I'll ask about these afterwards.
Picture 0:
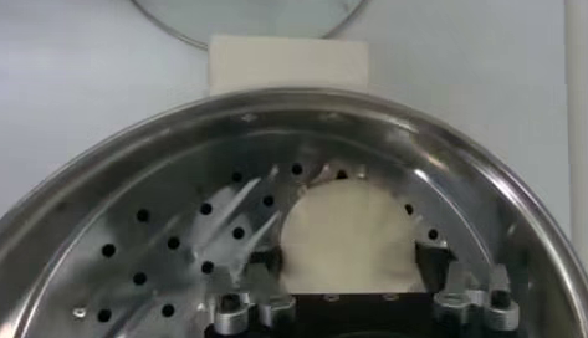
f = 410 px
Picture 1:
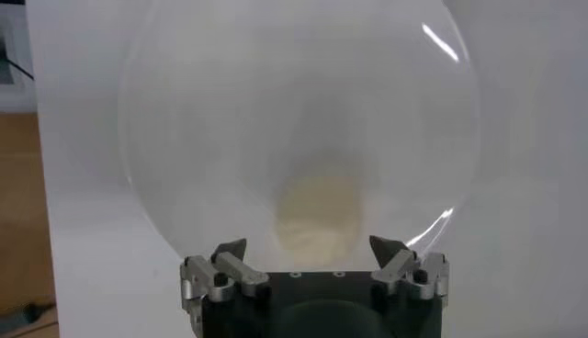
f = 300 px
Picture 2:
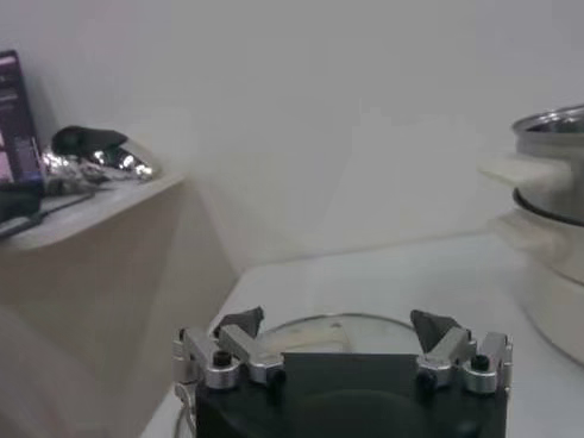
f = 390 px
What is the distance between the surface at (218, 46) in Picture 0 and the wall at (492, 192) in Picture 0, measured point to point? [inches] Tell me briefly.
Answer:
Estimated: 6.5 inches.
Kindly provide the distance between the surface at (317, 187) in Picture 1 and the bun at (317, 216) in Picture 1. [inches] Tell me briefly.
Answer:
1.1 inches
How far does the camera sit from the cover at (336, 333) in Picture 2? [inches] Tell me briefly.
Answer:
Somewhere near 19.0 inches.
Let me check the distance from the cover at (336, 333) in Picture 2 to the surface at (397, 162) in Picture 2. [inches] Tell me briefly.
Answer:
roughly 13.6 inches
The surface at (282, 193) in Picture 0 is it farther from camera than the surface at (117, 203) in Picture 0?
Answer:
yep
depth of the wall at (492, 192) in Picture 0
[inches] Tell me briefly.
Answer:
It's about 8.8 inches away.
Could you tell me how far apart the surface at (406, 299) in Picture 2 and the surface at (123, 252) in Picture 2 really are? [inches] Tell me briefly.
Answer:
About 23.2 inches.
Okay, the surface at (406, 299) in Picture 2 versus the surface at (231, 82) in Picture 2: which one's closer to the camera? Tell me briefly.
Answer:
The surface at (406, 299) in Picture 2 is the nearer one.
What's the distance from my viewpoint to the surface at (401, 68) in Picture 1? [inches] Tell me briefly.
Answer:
The surface at (401, 68) in Picture 1 sits about 11.2 inches away.
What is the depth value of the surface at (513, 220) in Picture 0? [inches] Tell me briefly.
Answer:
I'd estimate 8.7 inches.
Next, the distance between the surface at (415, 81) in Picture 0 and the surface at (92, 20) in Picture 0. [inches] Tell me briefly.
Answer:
12.5 inches or so.
